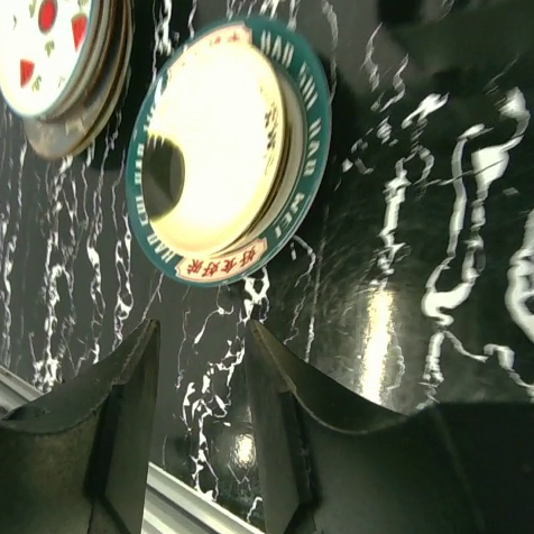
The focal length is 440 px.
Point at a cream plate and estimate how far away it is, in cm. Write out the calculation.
Pixel: (218, 111)
Opposite edges: (200, 254), (228, 43)
Size in the image = sqrt((228 - 200)**2 + (254 - 43)**2) = 213 px
Physical size ~ 14.6 cm
Distance = focal length * physical size / size in the image = 440 * 14.6 / 213 = 30.2 cm
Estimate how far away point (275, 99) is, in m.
0.275
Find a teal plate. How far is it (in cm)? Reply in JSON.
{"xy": [285, 47], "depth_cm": 29.0}
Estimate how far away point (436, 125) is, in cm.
24.1
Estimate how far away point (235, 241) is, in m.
0.295
